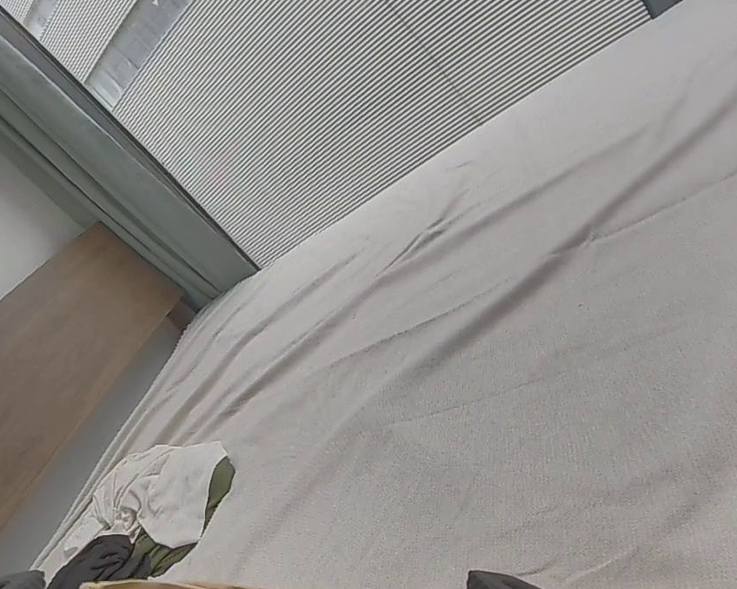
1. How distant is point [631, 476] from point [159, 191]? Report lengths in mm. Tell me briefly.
Just about 1354 millimeters.
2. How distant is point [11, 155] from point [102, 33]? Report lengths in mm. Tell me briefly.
Just about 517 millimeters.
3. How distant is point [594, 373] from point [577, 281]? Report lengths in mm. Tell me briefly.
Just about 115 millimeters.
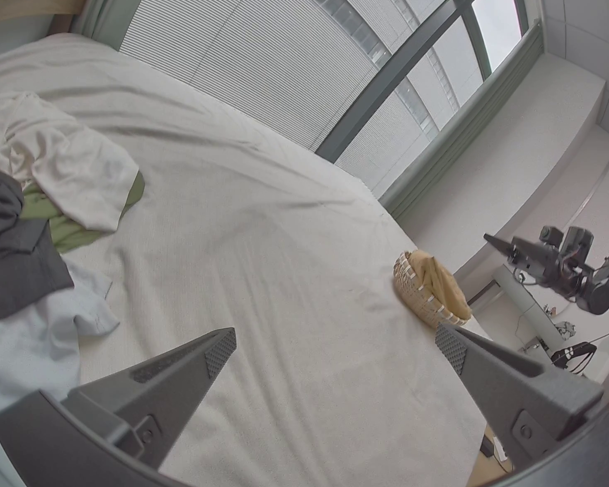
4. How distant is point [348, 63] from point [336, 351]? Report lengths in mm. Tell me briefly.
Just about 1450 millimeters.
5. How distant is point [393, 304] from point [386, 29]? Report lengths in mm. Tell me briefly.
Just about 1539 millimeters.
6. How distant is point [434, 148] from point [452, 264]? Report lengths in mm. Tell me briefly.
Just about 1046 millimeters.
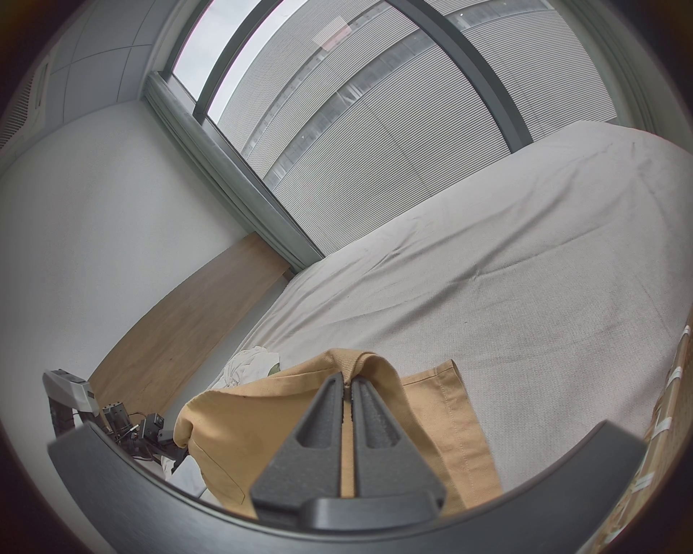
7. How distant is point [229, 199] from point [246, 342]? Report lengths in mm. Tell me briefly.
Just about 1006 millimeters.
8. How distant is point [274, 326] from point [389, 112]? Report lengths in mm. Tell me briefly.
Just about 1164 millimeters.
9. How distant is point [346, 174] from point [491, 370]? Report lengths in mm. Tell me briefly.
Just about 1107 millimeters.
